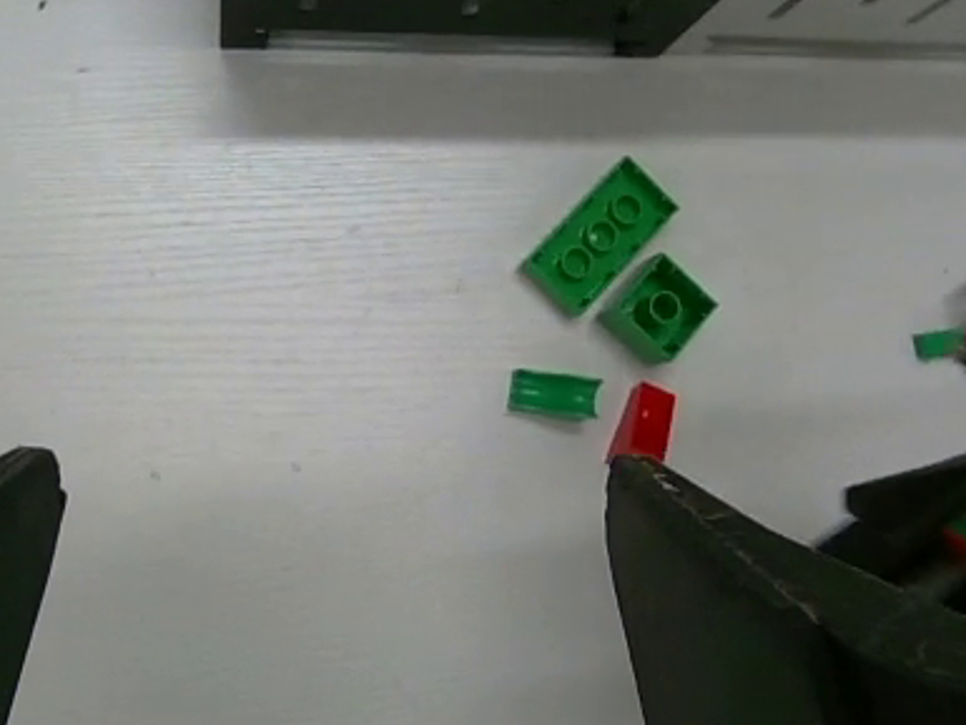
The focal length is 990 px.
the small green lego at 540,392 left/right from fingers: Right 8 cm
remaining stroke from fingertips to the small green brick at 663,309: 19 cm
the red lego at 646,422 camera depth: 39 cm
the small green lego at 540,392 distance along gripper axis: 16 cm
